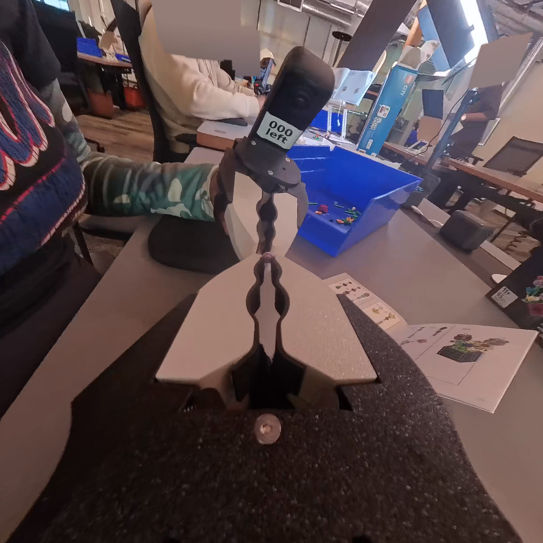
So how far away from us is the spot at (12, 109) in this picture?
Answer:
6.8 in
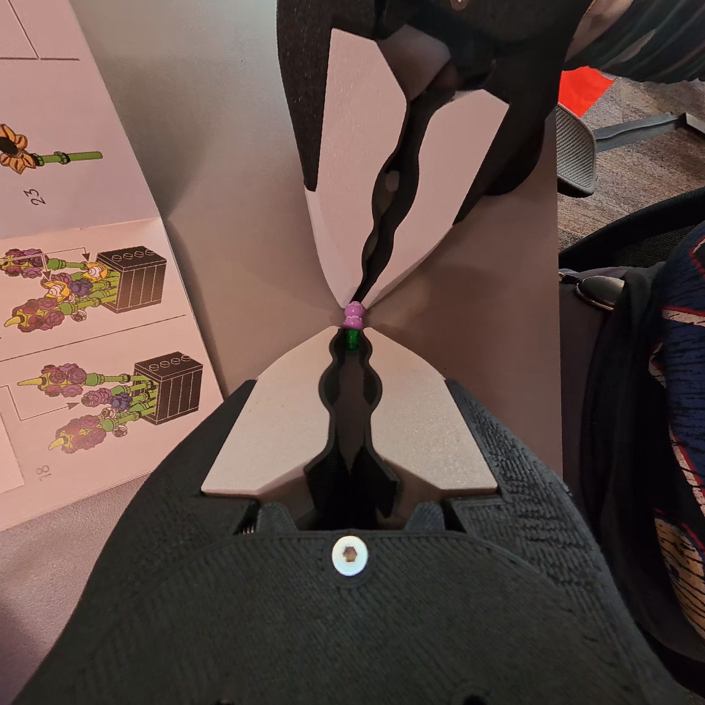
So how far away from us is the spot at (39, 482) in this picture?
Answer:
4.1 in
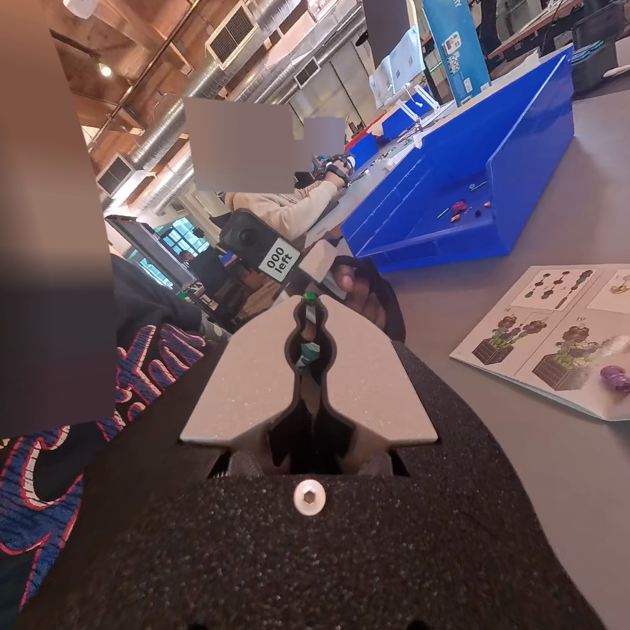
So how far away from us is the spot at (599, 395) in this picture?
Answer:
5.8 in
